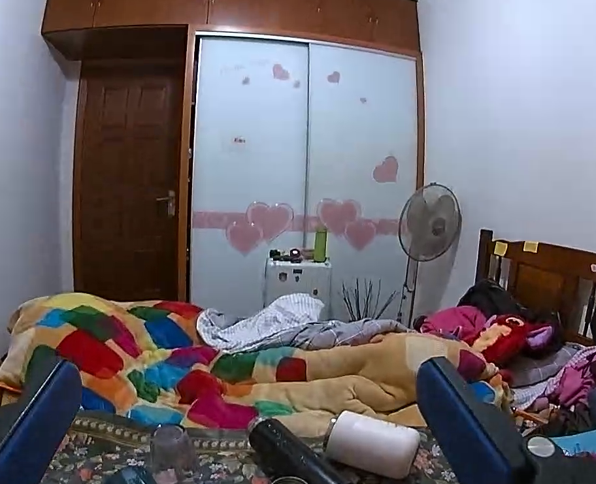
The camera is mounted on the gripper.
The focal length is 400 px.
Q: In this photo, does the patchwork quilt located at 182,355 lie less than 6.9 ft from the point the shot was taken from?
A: Yes.
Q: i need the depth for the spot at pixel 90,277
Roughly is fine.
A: 9 ft.
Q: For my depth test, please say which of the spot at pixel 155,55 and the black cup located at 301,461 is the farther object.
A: The spot at pixel 155,55.
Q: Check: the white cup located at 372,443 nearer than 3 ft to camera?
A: Yes.
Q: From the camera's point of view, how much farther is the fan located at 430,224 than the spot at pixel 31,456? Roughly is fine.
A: 7 ft.
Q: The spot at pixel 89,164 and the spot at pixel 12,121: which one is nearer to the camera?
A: The spot at pixel 12,121.
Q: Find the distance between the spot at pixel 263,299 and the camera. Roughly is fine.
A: 8 ft.
